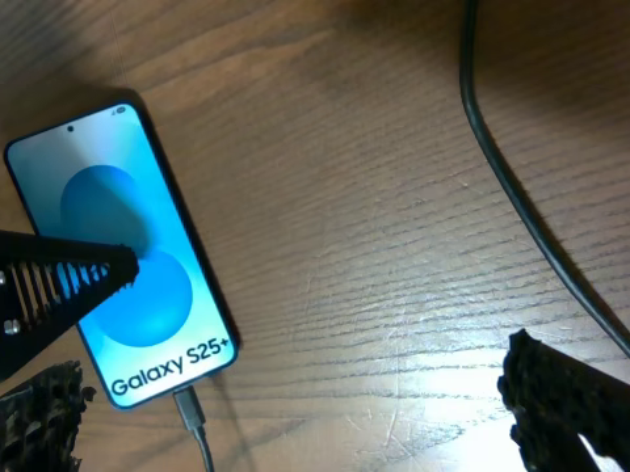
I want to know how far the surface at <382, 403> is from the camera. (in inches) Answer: ~8.6 inches
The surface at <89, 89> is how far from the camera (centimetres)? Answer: ~23.6 centimetres
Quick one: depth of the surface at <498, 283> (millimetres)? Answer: ~187 millimetres
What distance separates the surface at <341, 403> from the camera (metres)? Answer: ~0.228 metres
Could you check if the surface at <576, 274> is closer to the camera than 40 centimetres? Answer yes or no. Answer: Yes
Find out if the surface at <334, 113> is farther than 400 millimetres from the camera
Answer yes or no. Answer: No
